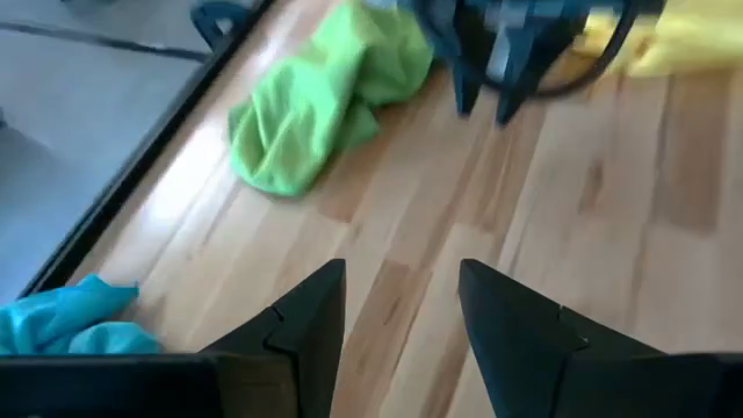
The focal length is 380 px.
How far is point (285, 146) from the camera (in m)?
0.372
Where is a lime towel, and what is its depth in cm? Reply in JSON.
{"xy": [356, 70], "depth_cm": 35.9}
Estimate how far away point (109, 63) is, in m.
2.375
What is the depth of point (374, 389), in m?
0.274
